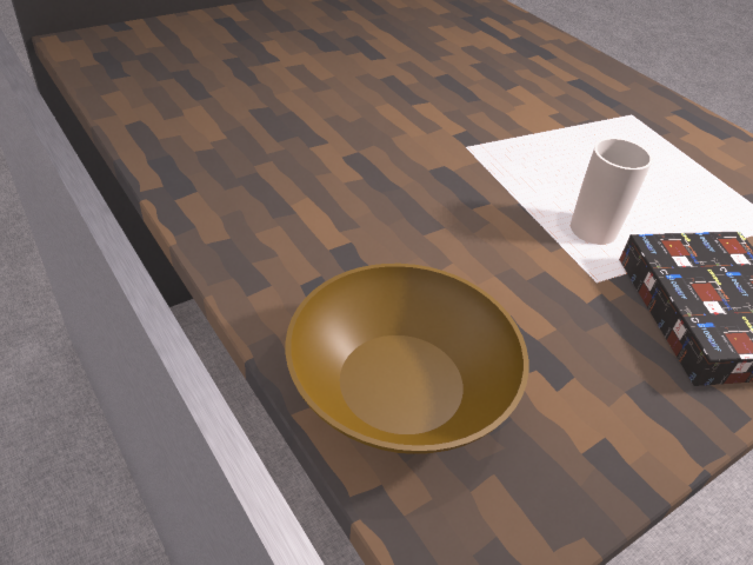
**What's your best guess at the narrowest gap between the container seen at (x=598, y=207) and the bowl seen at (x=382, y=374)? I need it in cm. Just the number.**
20

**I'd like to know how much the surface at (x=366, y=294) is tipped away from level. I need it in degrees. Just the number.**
51

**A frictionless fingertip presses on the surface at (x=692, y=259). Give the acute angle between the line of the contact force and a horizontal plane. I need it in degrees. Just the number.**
90

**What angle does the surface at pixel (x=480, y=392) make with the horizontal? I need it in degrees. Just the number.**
42

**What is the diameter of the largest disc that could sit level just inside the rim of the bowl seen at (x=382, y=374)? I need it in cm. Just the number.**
20

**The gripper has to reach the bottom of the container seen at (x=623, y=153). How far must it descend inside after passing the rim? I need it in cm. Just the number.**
10

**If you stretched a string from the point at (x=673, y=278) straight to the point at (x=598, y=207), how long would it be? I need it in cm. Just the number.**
11

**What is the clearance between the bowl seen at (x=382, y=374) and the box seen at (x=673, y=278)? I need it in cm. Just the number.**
17

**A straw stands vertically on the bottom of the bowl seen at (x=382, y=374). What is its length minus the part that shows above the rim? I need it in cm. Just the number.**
5

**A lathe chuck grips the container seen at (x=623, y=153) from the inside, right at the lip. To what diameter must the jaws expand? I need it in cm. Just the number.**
6

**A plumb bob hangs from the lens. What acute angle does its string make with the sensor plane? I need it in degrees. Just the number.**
43

